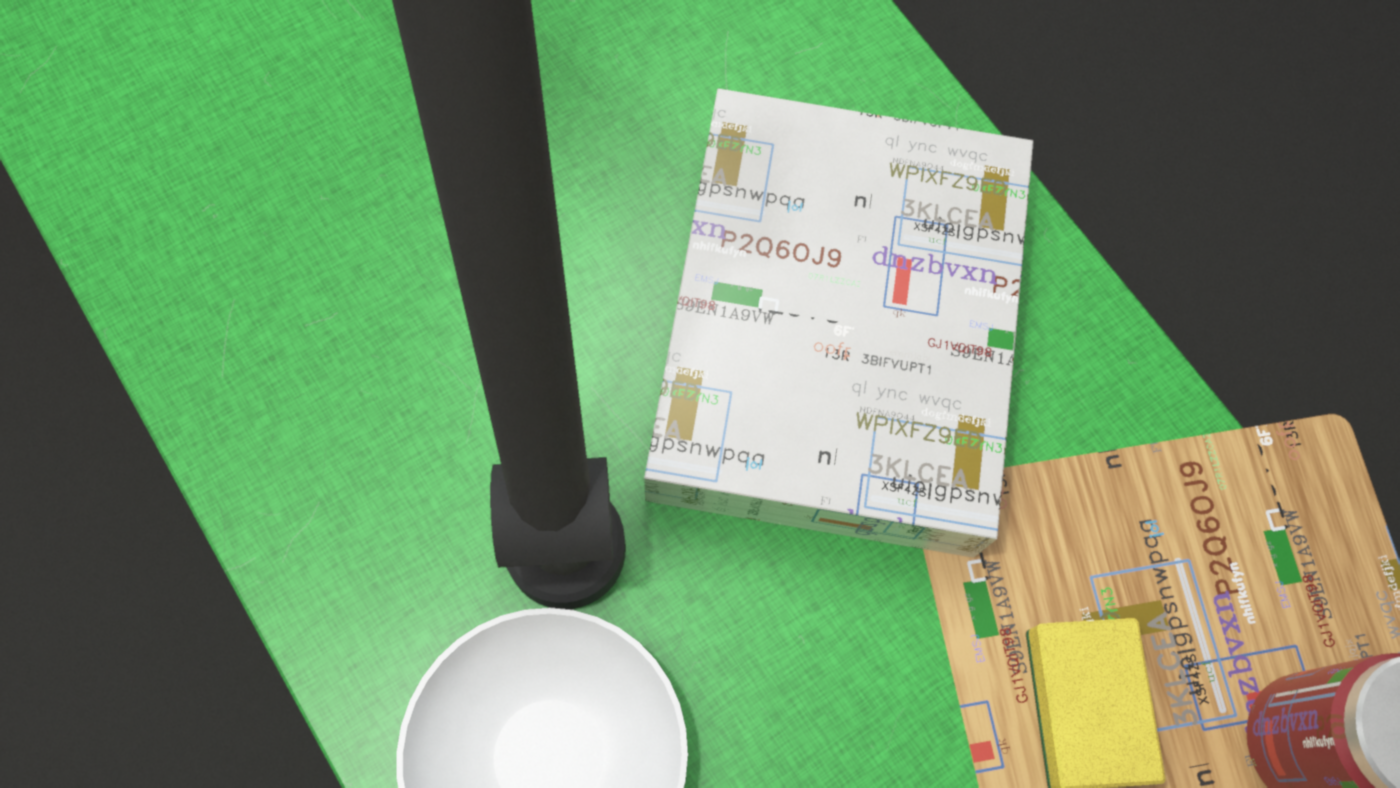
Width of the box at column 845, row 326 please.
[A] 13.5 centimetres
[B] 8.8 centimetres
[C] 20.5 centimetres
[C]
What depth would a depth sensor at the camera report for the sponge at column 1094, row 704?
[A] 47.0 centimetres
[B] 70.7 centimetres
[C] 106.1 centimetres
[B]
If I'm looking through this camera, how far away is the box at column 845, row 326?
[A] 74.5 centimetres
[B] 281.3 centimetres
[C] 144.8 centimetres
[A]
